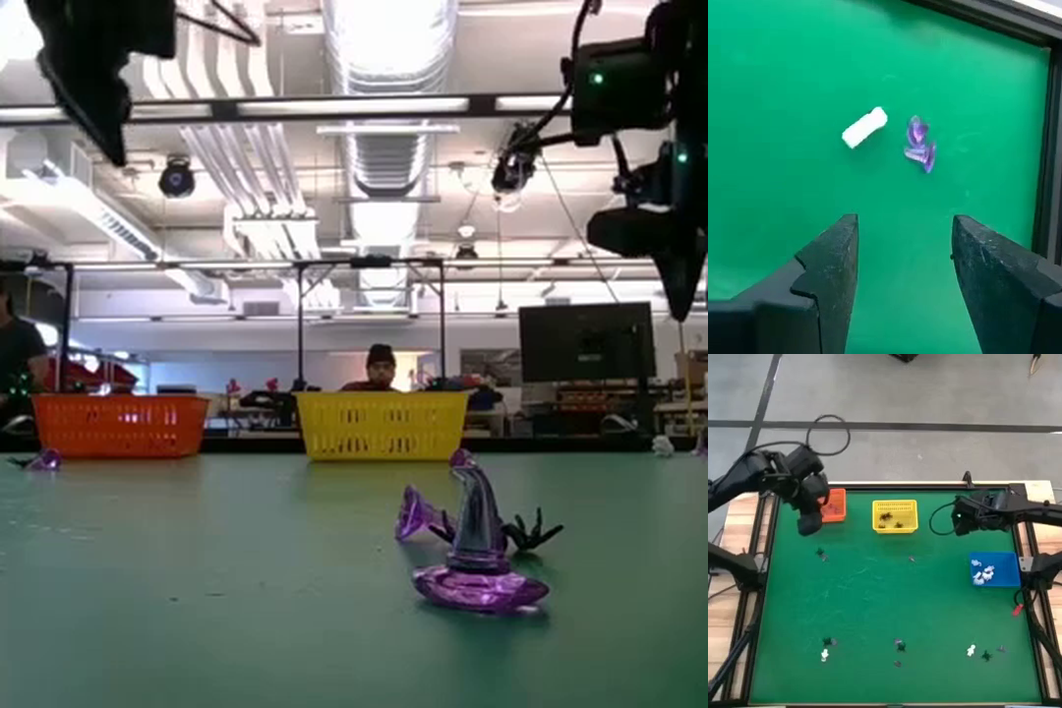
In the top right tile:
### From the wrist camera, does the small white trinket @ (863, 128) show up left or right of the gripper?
left

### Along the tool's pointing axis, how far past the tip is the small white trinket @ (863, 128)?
13.1 cm

